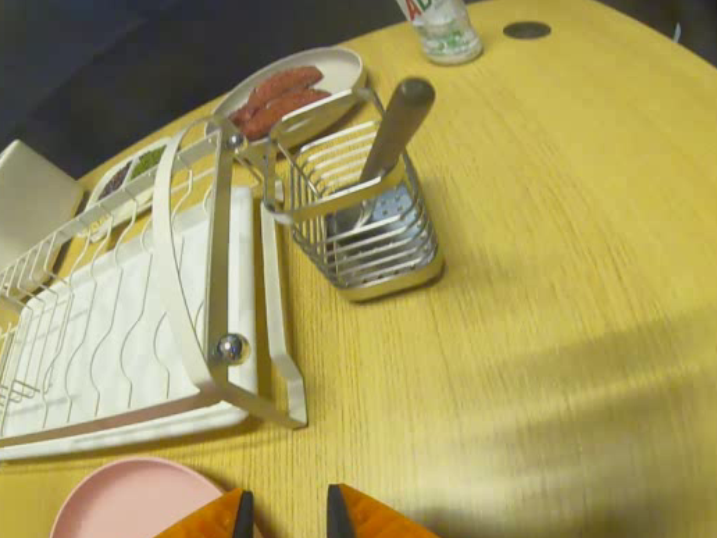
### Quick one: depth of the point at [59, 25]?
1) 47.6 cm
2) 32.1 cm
1) 47.6 cm

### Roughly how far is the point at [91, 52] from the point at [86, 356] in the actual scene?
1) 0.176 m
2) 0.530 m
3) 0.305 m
2) 0.530 m

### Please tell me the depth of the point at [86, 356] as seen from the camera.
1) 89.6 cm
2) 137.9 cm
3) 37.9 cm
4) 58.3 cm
3) 37.9 cm

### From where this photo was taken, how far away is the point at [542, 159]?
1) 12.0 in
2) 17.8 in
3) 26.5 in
1) 12.0 in

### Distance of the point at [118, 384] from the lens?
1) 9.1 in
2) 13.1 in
2) 13.1 in

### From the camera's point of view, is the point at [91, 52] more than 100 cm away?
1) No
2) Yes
1) No

